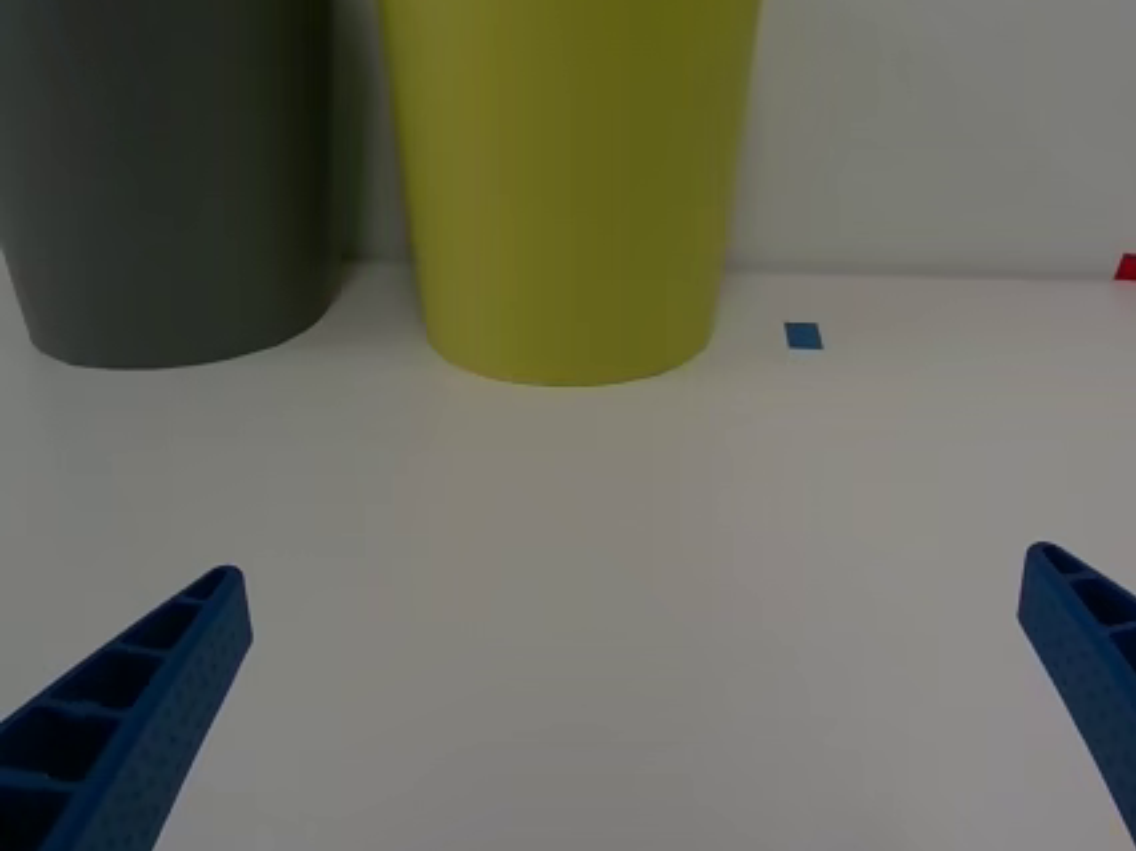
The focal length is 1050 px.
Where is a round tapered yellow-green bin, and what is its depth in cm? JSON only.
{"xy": [566, 124], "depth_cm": 45.6}
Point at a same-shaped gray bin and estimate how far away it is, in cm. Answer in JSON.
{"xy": [166, 105], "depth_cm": 46.9}
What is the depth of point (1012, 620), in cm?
35.4
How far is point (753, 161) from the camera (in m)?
0.662
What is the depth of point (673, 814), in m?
0.274
